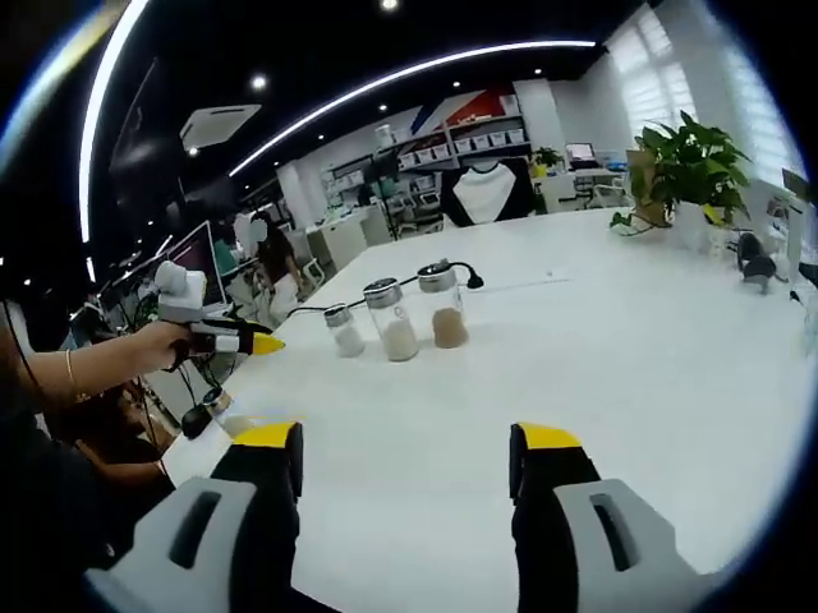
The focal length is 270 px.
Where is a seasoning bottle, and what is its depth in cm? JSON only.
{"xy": [381, 294], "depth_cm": 37.1}
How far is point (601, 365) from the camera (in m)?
0.270
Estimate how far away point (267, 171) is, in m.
5.114
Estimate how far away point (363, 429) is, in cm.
31.2
